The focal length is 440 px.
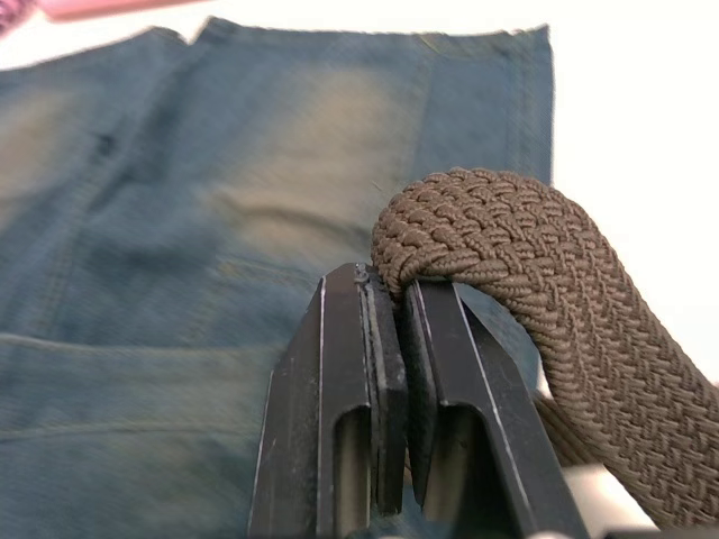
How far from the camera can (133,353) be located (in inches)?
8.19

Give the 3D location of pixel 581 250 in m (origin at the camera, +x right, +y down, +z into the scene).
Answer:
(0.041, -0.002, 0.079)

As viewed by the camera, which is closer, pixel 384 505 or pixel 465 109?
pixel 384 505

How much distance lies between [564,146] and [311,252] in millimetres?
152

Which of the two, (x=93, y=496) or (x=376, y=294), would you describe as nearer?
(x=376, y=294)

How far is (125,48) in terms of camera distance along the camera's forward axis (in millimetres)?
384

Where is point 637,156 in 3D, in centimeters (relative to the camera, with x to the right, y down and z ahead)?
(14.9, -5.7, 22.8)

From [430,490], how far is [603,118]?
25.4cm

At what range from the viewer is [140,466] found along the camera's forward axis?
0.167 metres

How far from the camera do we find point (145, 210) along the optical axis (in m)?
0.260

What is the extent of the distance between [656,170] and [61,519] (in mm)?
307

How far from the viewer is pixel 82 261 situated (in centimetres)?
24.6

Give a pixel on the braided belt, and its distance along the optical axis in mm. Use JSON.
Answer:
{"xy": [506, 258], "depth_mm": 76}

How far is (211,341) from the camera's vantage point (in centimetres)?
20.7

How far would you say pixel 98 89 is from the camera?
1.192 feet

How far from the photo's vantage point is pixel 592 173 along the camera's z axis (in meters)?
0.228

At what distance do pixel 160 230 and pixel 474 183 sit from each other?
8.28 inches

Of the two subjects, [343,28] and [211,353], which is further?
[343,28]
